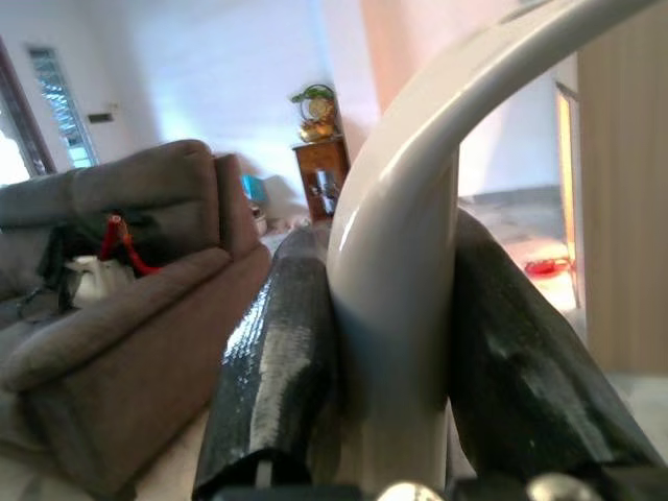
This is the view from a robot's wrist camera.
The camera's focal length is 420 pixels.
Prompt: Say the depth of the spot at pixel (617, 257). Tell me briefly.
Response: Its depth is about 104.9 cm.

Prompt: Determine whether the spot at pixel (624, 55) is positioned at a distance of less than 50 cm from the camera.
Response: No.

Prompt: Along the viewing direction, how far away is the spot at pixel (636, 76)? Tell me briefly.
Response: The camera is 91.0 cm from the spot at pixel (636, 76).

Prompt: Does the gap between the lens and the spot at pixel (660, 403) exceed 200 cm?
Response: No.

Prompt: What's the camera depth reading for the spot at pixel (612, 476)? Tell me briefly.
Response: About 7.5 cm from the camera.

